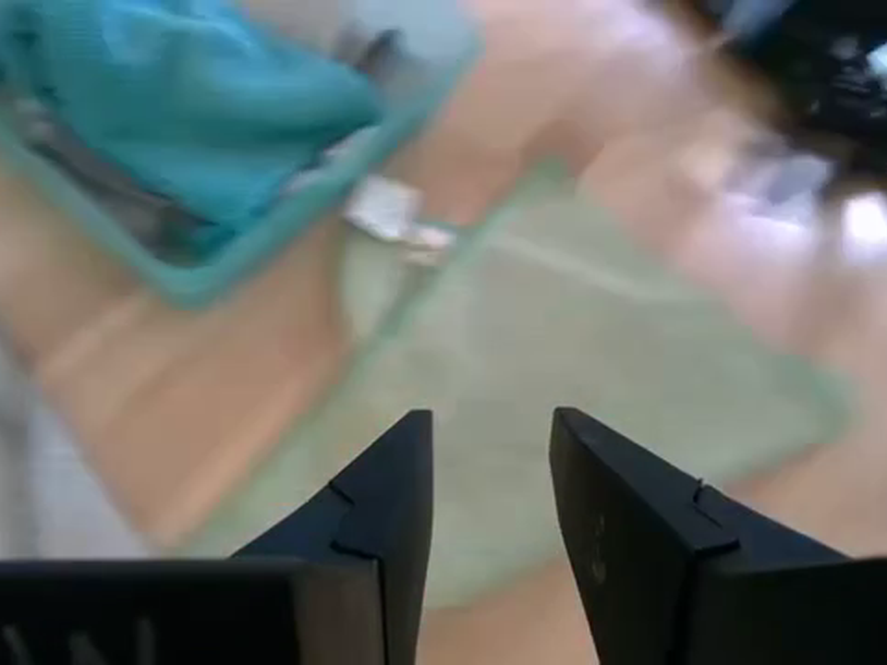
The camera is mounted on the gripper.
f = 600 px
in-plane offset from the gripper axis to the small white tag near (388, 211):
left: 3.9cm, then up: 0.1cm
the small white tag near (388, 211) along-axis distance ahead of gripper:
29.2cm
